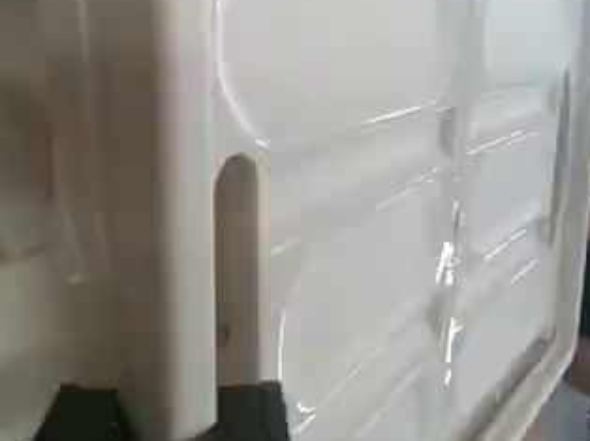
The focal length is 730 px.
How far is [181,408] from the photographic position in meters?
0.12

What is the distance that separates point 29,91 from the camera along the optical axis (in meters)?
0.23

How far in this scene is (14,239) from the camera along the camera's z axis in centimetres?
22.9

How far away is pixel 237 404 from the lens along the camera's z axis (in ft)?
0.44

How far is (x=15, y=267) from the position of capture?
9.08 inches
